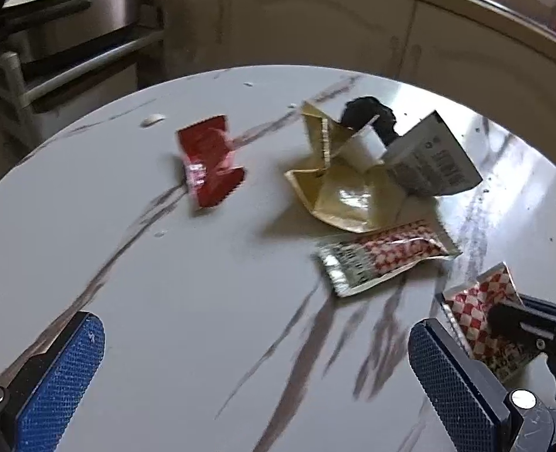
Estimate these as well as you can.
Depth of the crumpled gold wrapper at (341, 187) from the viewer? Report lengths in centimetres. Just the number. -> 26.0
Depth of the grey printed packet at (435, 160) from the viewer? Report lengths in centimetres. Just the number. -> 24.2
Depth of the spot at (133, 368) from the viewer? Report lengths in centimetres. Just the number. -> 16.7
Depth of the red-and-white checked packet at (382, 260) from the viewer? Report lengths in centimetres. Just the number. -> 22.1
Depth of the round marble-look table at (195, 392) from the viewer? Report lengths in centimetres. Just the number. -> 16.3
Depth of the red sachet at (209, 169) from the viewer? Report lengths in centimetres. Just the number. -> 25.6
